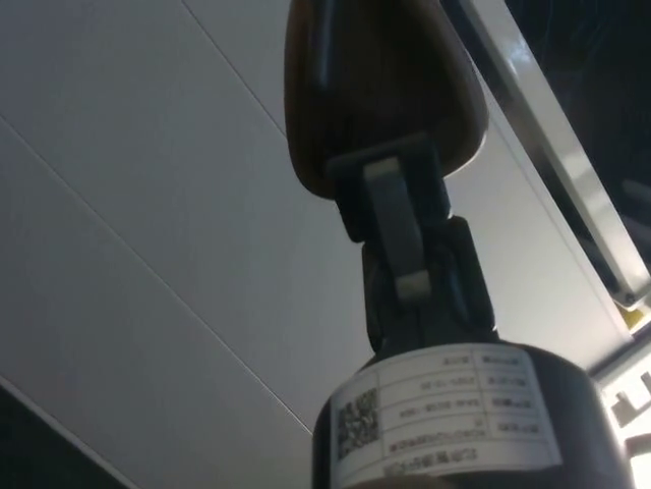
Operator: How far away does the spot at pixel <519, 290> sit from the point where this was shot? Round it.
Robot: 1.5 m.
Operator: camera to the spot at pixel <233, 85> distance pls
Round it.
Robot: 1.0 m.
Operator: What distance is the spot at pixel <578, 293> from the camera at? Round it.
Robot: 1.6 m.
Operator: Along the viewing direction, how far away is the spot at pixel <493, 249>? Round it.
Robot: 1.4 m.
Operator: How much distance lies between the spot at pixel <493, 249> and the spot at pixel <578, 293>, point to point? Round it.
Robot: 0.3 m.
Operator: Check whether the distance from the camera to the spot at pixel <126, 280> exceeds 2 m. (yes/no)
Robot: No.
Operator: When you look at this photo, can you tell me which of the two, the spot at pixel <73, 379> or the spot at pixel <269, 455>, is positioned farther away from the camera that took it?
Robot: The spot at pixel <269, 455>.
